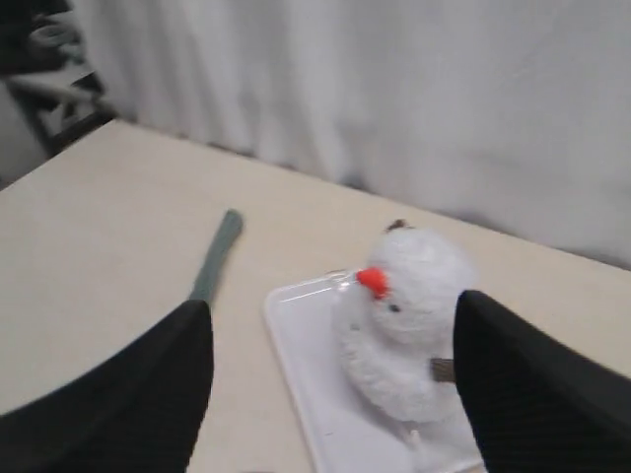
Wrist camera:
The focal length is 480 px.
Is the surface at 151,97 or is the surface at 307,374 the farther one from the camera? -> The surface at 151,97.
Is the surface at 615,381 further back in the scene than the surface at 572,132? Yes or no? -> No.
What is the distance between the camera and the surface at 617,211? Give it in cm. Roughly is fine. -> 62 cm.
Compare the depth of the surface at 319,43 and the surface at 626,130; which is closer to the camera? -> The surface at 626,130.
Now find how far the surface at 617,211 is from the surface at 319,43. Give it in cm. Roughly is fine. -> 44 cm.
